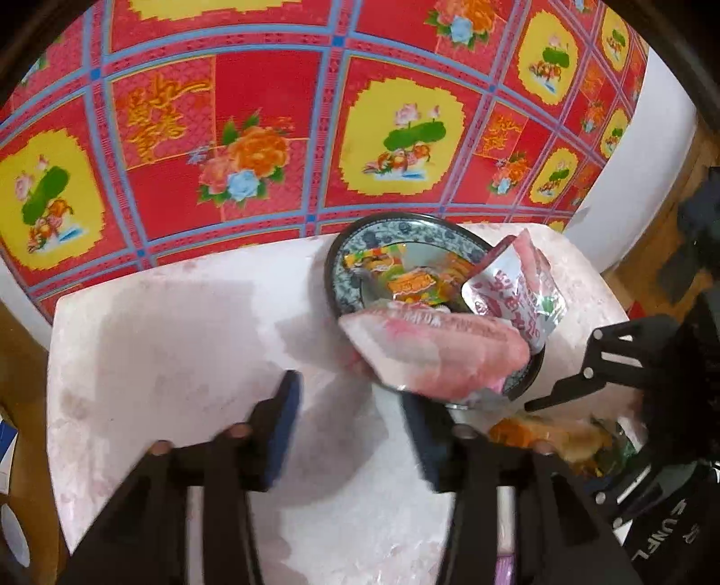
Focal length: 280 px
Weighing the blue-patterned plate at (341, 251) against the pink pouch at (431, 346) for camera distance, the nearer is the pink pouch.
Measured from the camera, the white-pink spout pouch at (517, 293) is 15 cm away.
Of the surface at (365, 329) and the surface at (393, 159), the one with the larger depth is the surface at (393, 159).
From the viewpoint of this photo, the surface at (261, 435) is 7 cm away.
Along the camera's viewing axis, the surface at (380, 444) is 13 cm out.
